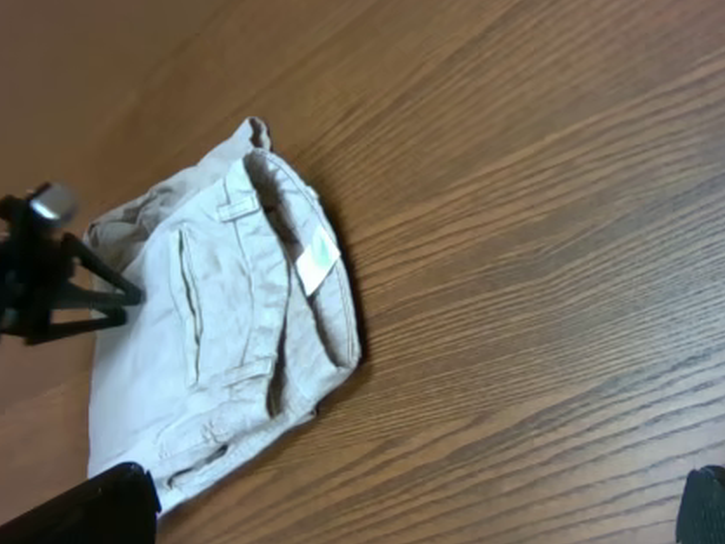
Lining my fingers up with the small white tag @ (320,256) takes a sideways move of 78 millimetres to the left.
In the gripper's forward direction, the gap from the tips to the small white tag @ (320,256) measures 342 millimetres.
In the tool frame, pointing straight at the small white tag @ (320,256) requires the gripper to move down.
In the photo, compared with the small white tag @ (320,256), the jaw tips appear lower.
